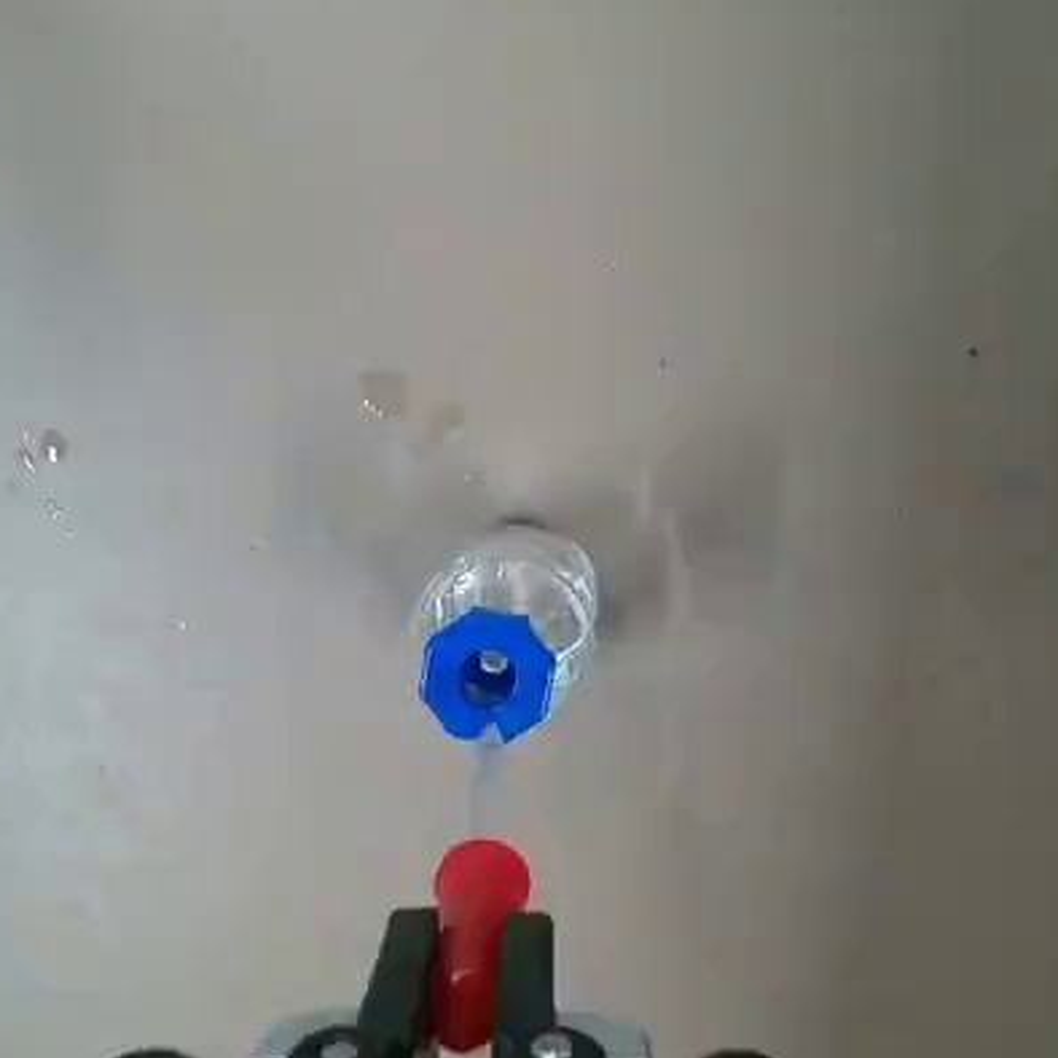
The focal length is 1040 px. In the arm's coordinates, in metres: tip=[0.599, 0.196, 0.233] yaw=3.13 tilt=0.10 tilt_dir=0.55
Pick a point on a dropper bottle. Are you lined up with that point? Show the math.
Dropper bottle: at (506, 635)
Where the gripper would land: (541, 726)
Error right in the picture ≈ -0.009 m
Error up in the picture ≈ 0.024 m
Picture right, in the arm's axes = (cos(yaw), sin(yaw)) = (cos(3.13), sin(3.13)) = (-1.000, 0.012)
Picture up, in the arm's axes = (-sin(yaw), cos(yaw)) = (-0.012, -1.000)
Move = error right × picture right + error up × picture up = -0.009 × (-1.000, 0.012) + 0.024 × (-0.012, -1.000) = (0.009, -0.024) m
Goal = tip + move = (0.599, 0.196) + (0.009, -0.024) = (0.608, 0.172) m
Distance to move = √(0.009² + (-0.024)²) = 0.026 m
Lined up (within 0.02 m)? 0.026 ≥ 0.02, so no
